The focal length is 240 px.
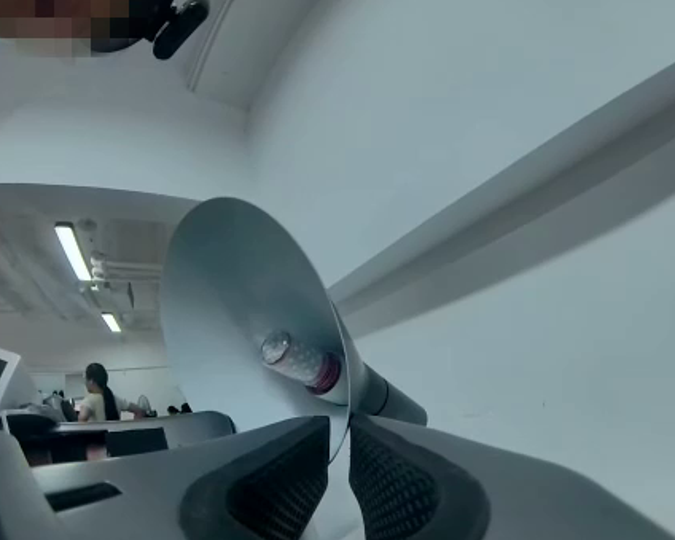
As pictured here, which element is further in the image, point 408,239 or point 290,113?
point 290,113

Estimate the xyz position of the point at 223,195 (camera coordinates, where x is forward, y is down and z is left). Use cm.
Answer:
(117.2, -39.5, 58.6)

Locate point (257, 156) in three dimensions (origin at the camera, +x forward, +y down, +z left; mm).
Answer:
(1309, -658, 461)

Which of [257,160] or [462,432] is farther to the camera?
[257,160]

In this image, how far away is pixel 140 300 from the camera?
354.8 cm

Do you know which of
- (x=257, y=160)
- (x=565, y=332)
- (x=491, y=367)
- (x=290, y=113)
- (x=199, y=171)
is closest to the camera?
(x=565, y=332)

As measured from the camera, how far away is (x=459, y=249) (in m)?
0.573

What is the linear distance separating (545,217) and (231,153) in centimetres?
152.8

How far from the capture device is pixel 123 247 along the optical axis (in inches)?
93.19

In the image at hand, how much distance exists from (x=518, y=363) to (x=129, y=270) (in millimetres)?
3451

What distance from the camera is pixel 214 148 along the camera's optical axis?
1.269m

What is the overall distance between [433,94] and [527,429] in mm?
781

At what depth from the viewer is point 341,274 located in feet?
2.189

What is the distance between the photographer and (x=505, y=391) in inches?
16.98

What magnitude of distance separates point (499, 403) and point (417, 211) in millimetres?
477

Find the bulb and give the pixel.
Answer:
(298,359)

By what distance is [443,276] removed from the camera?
60.0cm

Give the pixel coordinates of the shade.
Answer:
[225,309]

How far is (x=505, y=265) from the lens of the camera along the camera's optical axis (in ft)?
1.572
